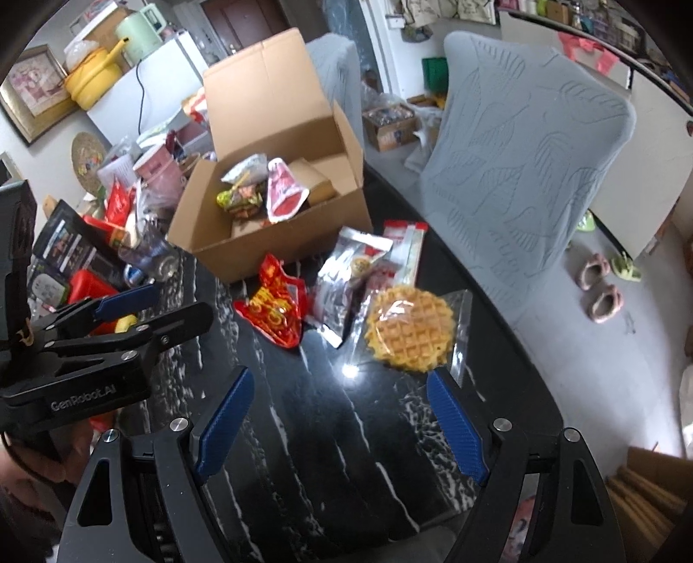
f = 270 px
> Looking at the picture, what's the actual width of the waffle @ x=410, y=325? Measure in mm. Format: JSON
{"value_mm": 89}
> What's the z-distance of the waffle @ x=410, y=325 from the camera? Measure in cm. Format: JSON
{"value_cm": 24.8}
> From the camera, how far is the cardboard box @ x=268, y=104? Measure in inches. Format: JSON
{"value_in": 15.0}
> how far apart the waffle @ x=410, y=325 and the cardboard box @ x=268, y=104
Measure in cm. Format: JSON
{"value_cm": 44.5}
